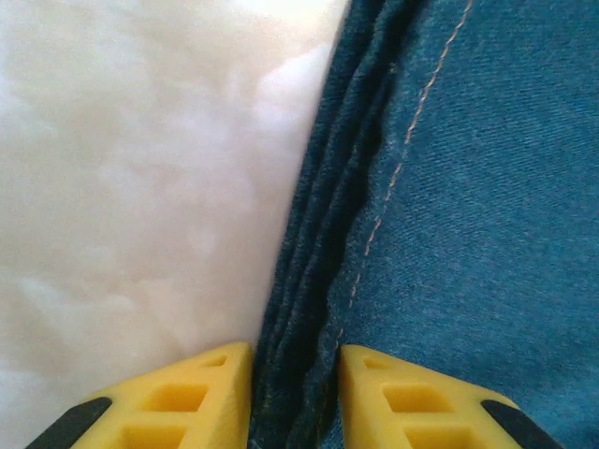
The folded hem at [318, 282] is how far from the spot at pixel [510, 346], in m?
0.080
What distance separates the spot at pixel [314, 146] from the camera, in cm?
8.5
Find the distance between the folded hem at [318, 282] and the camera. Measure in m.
0.090
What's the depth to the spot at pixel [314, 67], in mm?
83
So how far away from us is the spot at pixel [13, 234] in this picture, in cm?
6.5
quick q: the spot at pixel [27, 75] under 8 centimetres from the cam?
yes
